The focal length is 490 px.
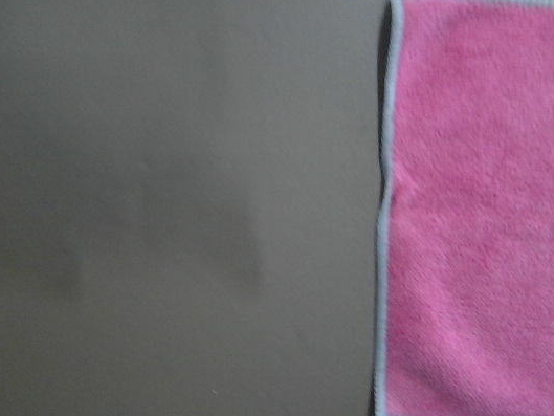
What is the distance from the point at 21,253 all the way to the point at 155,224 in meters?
0.07

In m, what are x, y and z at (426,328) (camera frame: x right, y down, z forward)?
(0.080, 0.064, 0.257)

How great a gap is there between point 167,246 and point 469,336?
0.553 ft

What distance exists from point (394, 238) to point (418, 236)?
13 mm

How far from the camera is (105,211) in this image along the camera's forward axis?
252mm

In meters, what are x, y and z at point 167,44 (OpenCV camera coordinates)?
(-0.057, -0.084, 0.254)

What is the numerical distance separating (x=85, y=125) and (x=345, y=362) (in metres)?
0.18

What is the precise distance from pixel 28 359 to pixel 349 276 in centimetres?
17.0

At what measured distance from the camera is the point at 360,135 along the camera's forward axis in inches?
10.23

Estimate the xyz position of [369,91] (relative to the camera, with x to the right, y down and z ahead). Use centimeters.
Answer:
(4.9, -6.2, 26.0)

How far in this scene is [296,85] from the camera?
258 mm

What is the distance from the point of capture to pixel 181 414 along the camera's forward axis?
10.03 inches

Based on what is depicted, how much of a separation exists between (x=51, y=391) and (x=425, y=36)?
0.27 meters

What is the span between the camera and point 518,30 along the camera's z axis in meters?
0.26

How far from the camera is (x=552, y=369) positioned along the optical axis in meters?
0.26

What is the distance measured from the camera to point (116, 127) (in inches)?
9.92

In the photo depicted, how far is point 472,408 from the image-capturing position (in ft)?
0.85

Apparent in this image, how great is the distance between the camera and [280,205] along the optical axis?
25.7 cm
